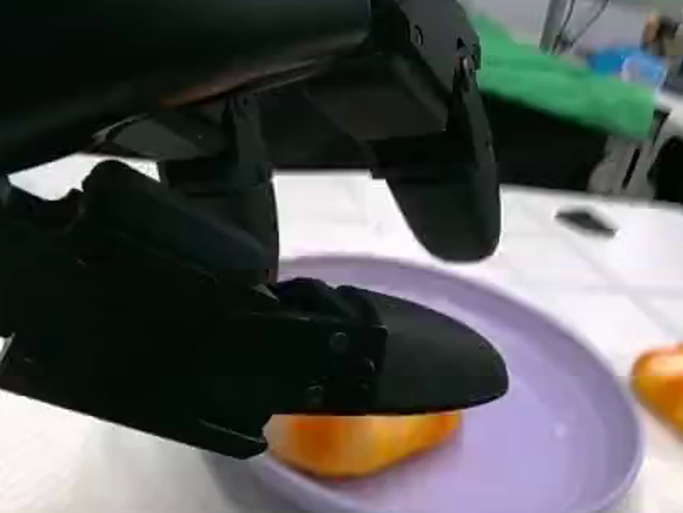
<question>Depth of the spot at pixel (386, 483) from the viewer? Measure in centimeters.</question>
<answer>26 centimeters</answer>
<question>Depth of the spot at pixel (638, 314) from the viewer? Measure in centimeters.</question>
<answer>46 centimeters</answer>
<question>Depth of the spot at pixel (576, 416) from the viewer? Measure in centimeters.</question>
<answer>31 centimeters</answer>
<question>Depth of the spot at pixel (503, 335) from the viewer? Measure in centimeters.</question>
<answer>36 centimeters</answer>
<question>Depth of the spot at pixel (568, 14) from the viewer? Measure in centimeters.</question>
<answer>142 centimeters</answer>
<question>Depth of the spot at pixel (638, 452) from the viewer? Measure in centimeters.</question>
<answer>27 centimeters</answer>
